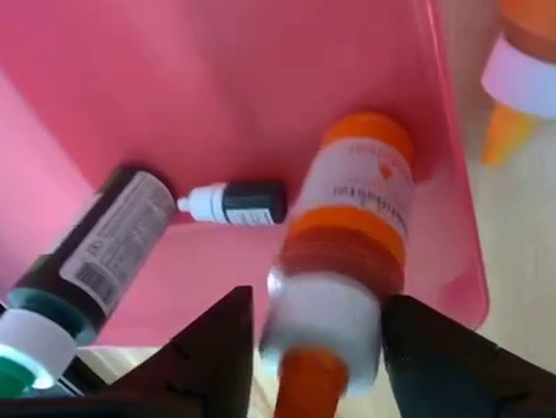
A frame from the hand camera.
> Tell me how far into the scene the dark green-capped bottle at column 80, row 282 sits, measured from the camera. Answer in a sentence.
The distance from the camera to the dark green-capped bottle at column 80, row 282 comes out to 158 mm.
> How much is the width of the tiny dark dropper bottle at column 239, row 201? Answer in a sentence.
The real-world width of the tiny dark dropper bottle at column 239, row 201 is close to 18 mm.
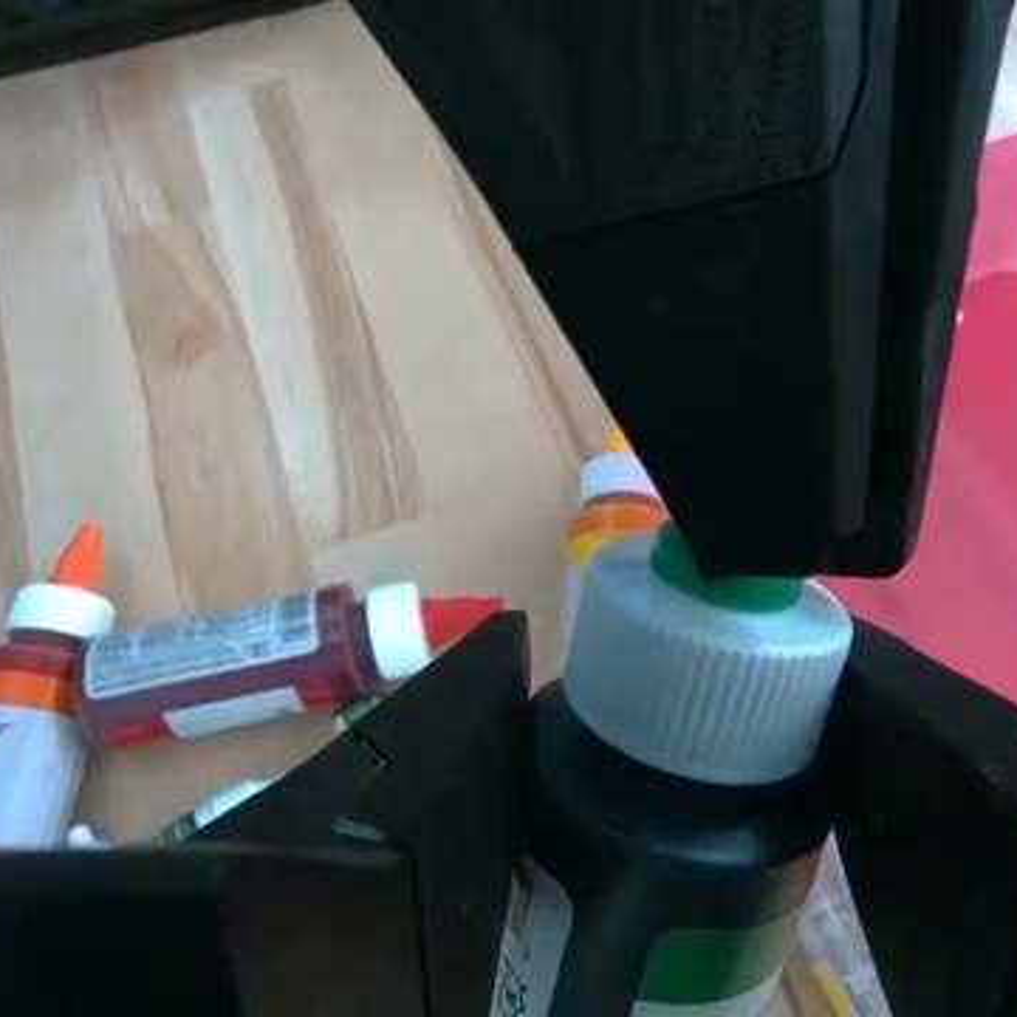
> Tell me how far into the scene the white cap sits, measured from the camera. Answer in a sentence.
The distance from the camera to the white cap comes out to 83 mm.
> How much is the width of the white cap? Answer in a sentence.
The real-world width of the white cap is close to 26 mm.
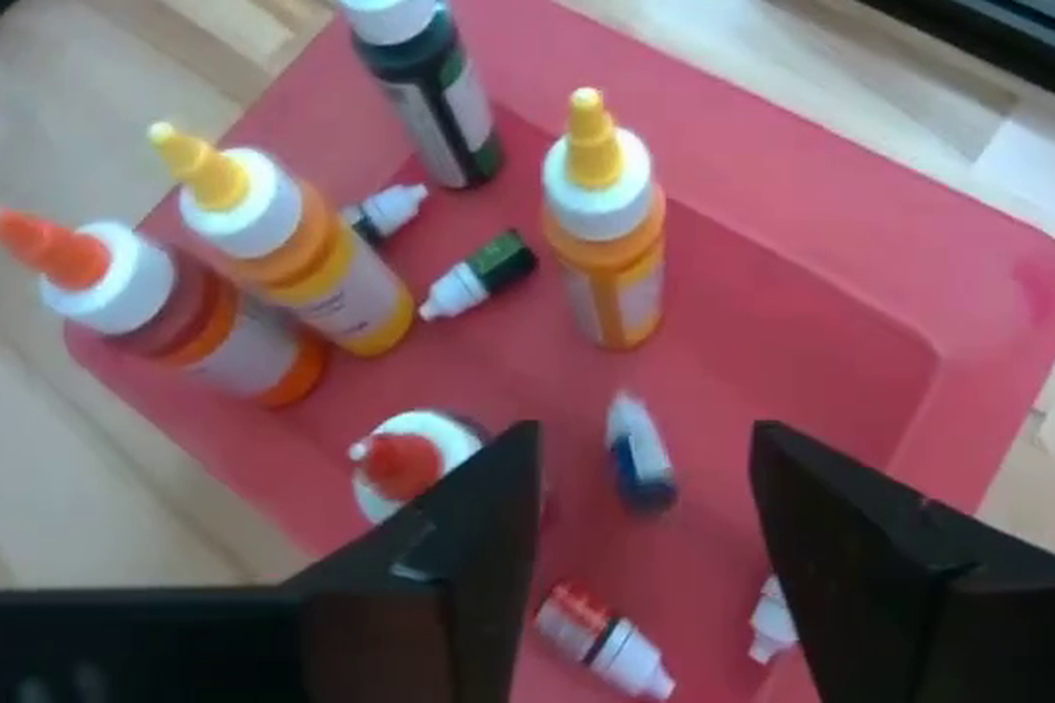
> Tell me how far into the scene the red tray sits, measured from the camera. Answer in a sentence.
The distance from the camera to the red tray comes out to 207 mm.
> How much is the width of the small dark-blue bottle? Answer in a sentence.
The real-world width of the small dark-blue bottle is close to 18 mm.
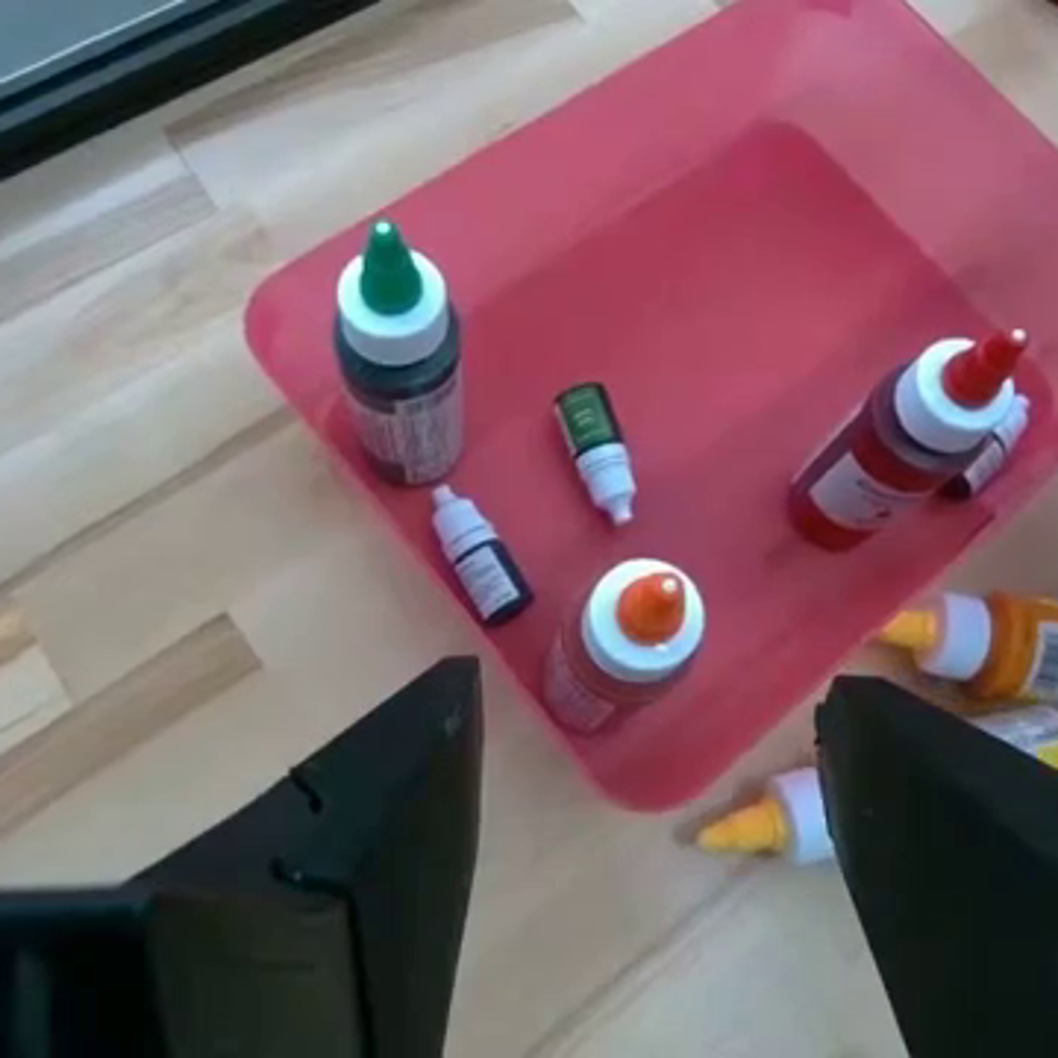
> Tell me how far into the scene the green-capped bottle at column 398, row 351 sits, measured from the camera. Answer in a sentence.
The distance from the camera to the green-capped bottle at column 398, row 351 comes out to 238 mm.
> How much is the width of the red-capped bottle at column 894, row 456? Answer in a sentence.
The real-world width of the red-capped bottle at column 894, row 456 is close to 32 mm.
